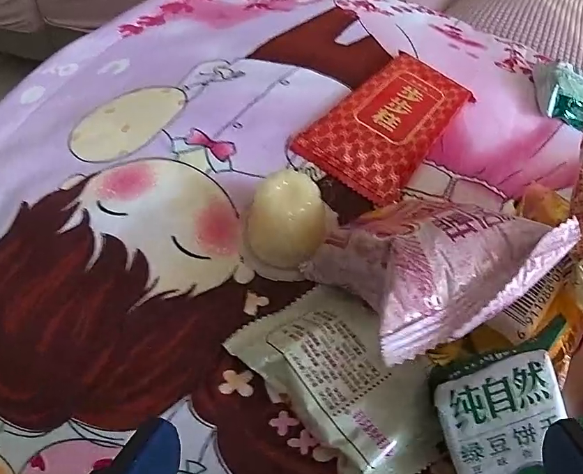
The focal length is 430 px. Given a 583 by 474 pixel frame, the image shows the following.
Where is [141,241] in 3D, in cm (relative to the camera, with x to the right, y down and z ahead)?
(-6.9, 0.0, 19.0)

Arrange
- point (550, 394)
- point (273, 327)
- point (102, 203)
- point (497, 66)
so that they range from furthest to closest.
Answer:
point (497, 66) → point (102, 203) → point (273, 327) → point (550, 394)

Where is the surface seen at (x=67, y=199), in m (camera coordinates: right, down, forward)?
(-0.116, -0.023, 0.200)

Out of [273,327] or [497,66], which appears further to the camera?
[497,66]

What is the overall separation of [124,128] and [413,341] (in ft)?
0.646

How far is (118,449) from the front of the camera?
14.0cm

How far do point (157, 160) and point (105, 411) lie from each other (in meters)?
0.123

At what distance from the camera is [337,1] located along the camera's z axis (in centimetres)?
33.0

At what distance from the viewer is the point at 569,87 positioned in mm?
248

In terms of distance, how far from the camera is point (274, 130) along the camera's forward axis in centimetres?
22.4

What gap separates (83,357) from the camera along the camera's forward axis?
0.158m

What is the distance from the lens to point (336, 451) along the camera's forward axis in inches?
5.16

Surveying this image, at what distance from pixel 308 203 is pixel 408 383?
0.079 metres

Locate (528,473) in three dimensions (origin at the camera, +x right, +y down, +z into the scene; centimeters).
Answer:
(7.4, 7.4, 10.5)

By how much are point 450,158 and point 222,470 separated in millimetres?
194

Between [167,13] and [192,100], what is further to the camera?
[167,13]

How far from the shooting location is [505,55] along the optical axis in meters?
0.308

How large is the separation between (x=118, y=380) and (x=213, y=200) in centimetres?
9.4

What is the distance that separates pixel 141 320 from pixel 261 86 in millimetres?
147

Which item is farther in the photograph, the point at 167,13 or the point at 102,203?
the point at 167,13

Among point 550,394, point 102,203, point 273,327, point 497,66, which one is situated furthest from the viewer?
point 497,66

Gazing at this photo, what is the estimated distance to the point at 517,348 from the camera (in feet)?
0.397

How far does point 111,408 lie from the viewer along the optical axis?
0.148 meters
